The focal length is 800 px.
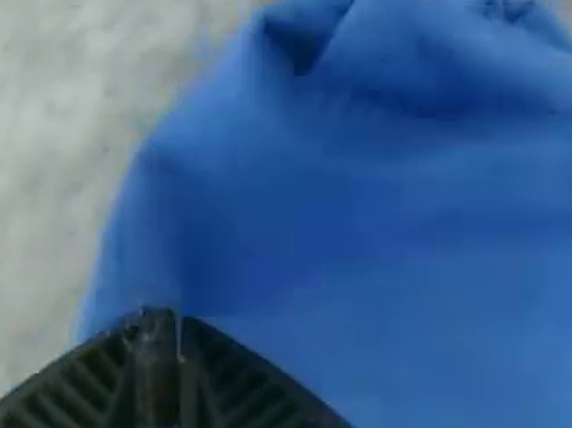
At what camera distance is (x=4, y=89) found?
0.407 feet

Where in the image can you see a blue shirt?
[493,259]

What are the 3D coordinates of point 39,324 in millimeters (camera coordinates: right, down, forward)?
(-42, 19, 134)

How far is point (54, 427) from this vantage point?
0.330ft

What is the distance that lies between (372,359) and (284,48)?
0.168 feet

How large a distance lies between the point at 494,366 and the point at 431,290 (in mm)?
16

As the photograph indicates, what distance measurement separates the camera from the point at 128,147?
0.426 feet

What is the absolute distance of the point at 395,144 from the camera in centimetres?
11.8

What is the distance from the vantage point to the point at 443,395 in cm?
13.0

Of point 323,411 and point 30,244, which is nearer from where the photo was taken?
point 323,411

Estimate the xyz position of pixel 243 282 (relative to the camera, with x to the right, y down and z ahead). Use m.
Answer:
(-0.007, 0.011, 0.125)

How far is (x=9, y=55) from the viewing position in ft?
0.404

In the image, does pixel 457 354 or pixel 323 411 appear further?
pixel 457 354

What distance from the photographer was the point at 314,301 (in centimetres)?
12.6

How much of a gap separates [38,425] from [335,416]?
3.8 cm

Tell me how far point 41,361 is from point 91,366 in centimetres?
2.6

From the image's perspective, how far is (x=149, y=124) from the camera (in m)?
0.130
